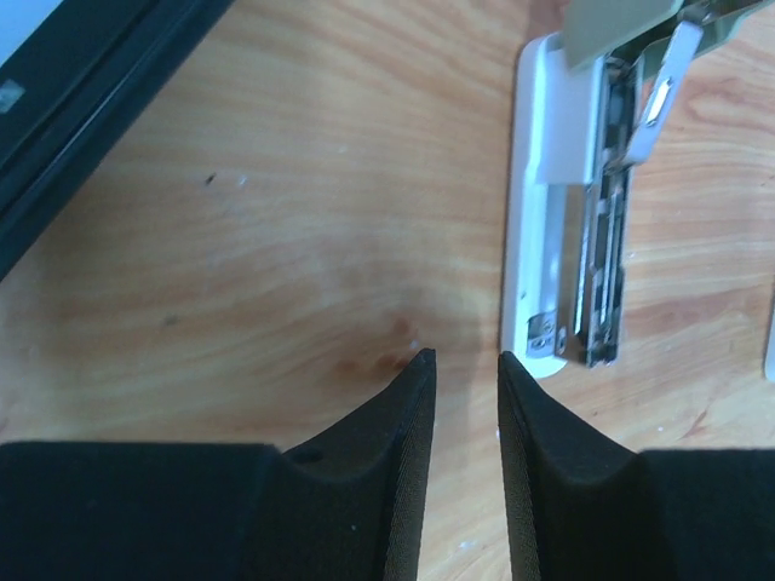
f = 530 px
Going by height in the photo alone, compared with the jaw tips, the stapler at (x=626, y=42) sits higher.
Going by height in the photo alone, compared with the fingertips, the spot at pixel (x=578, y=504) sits lower.
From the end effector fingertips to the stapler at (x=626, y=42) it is 0.09 meters.
